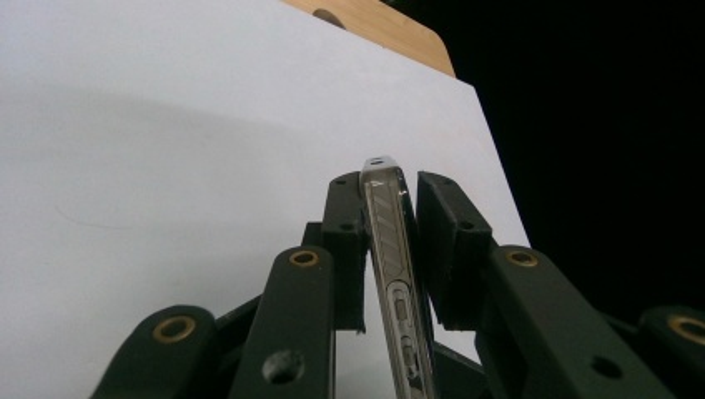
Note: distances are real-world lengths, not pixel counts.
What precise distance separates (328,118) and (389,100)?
0.310 feet

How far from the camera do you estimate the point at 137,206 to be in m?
0.173

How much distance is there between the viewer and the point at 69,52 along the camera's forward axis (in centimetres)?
17.5

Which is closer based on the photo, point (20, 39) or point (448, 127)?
point (20, 39)

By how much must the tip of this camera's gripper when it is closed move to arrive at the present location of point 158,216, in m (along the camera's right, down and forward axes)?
(-0.105, 0.007, 0.066)

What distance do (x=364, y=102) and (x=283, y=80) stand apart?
86 millimetres

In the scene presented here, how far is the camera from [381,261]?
0.093 m

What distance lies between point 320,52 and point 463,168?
204 millimetres

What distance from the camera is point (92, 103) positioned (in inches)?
6.86

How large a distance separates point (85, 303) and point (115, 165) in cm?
6.4

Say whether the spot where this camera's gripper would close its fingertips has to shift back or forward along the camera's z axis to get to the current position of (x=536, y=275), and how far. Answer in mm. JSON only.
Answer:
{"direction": "back", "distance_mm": 42}

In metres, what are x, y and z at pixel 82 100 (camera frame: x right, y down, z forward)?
(-0.130, -0.048, 0.172)

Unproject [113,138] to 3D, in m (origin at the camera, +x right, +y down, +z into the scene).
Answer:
(-0.117, -0.030, 0.176)

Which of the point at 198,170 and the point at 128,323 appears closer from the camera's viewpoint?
the point at 128,323

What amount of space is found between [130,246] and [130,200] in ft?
0.074

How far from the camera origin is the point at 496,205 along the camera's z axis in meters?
0.433

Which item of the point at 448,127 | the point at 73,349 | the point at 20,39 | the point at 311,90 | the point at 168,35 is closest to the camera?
the point at 73,349

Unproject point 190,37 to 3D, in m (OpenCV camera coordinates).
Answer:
(-0.101, -0.102, 0.225)

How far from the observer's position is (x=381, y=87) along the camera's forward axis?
0.352m

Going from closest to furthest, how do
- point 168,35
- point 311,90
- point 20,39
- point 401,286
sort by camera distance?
point 401,286 < point 20,39 < point 168,35 < point 311,90

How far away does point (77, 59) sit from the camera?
0.580 feet

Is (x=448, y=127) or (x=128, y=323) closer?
(x=128, y=323)

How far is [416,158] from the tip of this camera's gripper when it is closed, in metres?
0.248

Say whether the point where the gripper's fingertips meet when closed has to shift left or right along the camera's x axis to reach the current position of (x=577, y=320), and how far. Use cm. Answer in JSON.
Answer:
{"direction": "right", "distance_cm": 2.6}

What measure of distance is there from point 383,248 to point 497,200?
0.387m

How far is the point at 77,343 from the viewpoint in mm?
142

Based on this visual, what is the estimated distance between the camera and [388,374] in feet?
0.790
